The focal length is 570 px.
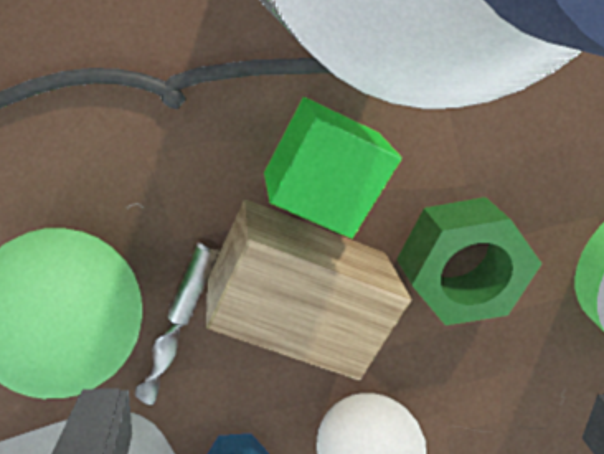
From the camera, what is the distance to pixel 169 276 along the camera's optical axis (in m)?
0.217

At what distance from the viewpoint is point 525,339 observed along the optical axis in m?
0.249

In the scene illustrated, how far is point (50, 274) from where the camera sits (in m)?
0.162

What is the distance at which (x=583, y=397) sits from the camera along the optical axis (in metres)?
0.266

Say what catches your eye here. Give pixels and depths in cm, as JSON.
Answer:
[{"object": "ball", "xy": [53, 312], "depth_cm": 15.9}, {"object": "nut", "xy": [484, 281], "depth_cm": 22.3}, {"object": "block", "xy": [329, 169], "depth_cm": 17.6}]

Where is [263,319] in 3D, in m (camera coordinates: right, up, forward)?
(-0.013, -0.030, 0.188)

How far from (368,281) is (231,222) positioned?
0.055 m

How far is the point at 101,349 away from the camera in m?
0.168

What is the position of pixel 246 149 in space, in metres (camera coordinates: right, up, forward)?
(-0.020, 0.027, 0.200)

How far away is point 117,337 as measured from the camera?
0.568 ft

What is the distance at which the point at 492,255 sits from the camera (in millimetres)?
225

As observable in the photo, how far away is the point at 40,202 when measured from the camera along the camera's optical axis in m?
0.198
